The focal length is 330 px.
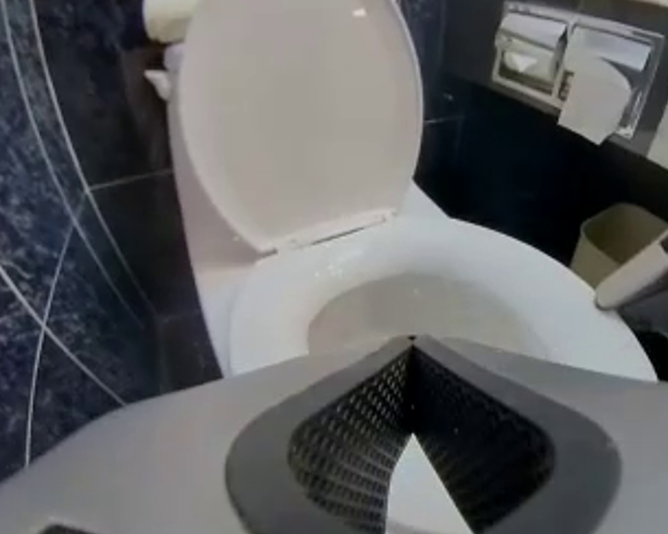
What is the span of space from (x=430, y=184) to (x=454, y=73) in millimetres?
371

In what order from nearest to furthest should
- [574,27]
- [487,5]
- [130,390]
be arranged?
1. [574,27]
2. [487,5]
3. [130,390]

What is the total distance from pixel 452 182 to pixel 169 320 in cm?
93.5

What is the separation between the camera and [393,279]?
0.509 metres

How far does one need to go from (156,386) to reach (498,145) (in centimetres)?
114.5

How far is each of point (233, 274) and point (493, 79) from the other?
611 millimetres

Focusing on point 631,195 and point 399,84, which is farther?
point 631,195

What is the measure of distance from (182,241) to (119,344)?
0.891 ft

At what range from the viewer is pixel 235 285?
490 mm

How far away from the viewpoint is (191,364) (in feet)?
2.880

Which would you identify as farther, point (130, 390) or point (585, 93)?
point (130, 390)

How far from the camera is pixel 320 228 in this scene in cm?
51.9

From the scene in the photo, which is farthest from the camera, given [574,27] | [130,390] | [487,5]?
[130,390]

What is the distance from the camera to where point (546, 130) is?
2.618 feet

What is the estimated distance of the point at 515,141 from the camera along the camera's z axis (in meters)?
0.918

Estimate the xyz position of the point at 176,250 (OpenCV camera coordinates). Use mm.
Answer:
(-379, -27, 800)

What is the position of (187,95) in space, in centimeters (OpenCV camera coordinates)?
(-18.8, -19.6, 36.2)

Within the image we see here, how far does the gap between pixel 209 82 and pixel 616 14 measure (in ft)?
1.912

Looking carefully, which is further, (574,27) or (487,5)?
(487,5)

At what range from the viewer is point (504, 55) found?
48.4 cm

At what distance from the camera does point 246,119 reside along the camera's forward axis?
1.339 ft

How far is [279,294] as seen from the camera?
46.0 centimetres

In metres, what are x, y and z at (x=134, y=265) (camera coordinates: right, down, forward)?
(-0.480, 0.017, 0.789)
